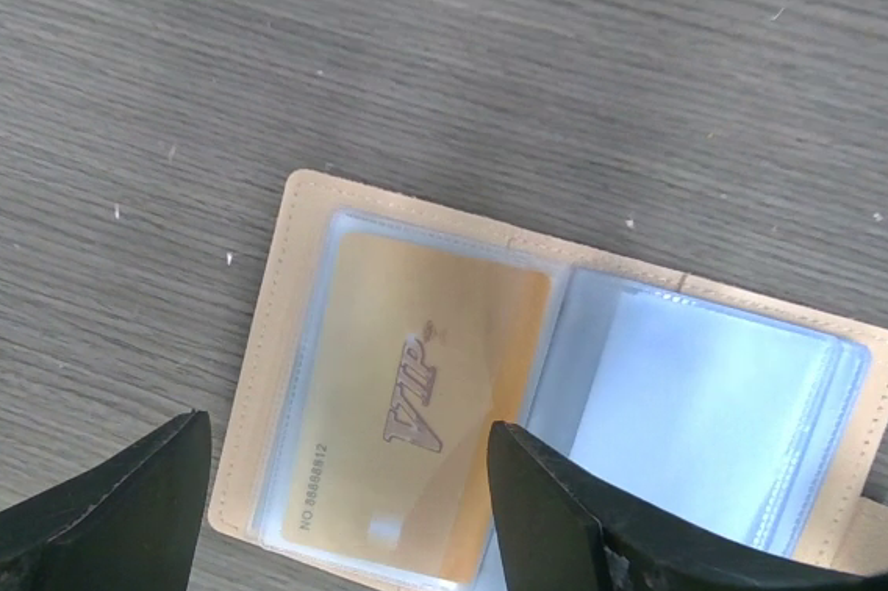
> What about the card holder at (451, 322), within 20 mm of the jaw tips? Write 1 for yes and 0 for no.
0
